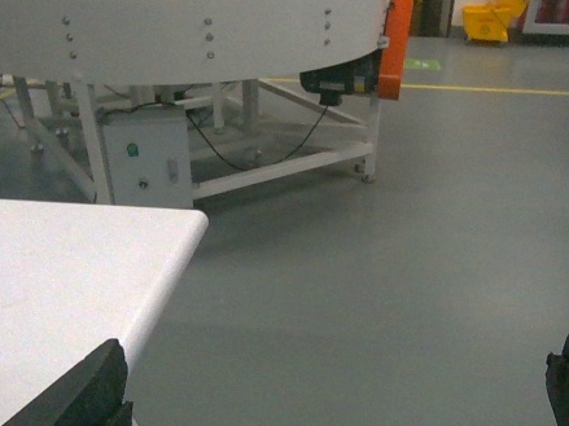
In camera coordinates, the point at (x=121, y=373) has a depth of 0.10 meters.
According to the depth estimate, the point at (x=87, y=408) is 0.08 meters from the camera.
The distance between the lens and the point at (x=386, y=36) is 1.98 meters.
